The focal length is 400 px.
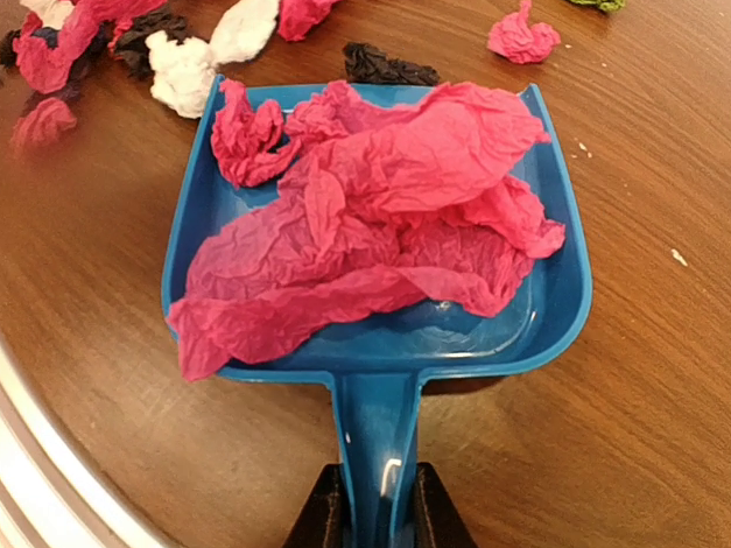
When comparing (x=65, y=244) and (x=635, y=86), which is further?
(x=635, y=86)

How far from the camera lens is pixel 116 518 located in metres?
0.09

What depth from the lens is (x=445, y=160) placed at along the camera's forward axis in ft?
0.28

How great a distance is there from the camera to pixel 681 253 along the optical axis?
12.6 cm

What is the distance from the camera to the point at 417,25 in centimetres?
16.9

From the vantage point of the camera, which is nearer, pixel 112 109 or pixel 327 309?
pixel 327 309

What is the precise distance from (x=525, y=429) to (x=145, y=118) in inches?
7.48

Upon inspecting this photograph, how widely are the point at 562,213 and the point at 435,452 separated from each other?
3.06 inches

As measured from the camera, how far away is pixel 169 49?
0.13 meters

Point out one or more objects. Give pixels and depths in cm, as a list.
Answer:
- large pink wad [365,216]: 9.2 cm
- blue plastic dustpan [571,286]: 9.6 cm

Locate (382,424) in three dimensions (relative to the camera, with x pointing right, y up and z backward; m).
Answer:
(0.004, -0.034, -0.084)

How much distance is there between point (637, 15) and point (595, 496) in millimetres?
297

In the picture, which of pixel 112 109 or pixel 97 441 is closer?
pixel 97 441

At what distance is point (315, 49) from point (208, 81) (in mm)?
52

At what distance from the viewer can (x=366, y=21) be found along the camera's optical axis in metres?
0.17

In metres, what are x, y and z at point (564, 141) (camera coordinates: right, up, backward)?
(0.082, 0.055, -0.143)

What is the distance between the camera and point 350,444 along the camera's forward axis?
8.3 cm

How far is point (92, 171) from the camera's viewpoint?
0.14 metres
